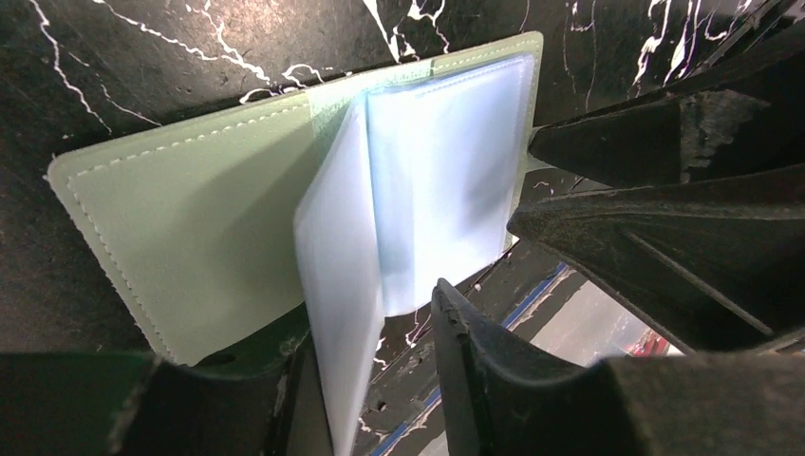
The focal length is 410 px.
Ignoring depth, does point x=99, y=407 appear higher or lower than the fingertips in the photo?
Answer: Lower.
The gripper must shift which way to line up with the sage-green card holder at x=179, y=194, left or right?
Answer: Left.
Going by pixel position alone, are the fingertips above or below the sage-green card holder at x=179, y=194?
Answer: Below.
